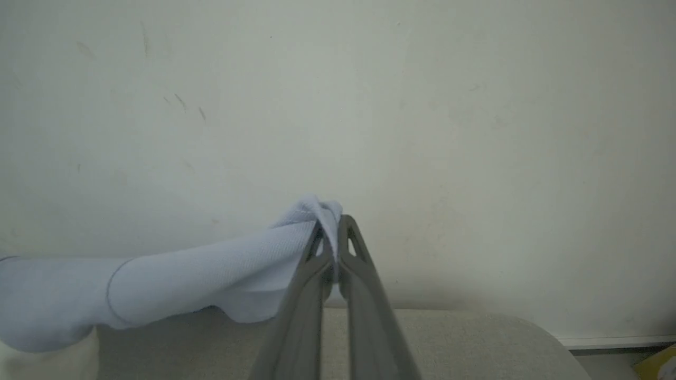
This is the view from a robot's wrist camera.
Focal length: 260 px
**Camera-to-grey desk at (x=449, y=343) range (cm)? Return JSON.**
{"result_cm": 28.4}

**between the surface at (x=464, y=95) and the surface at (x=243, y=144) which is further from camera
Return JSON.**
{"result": "surface at (x=243, y=144)"}

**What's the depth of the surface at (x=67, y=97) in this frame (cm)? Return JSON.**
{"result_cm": 25.4}

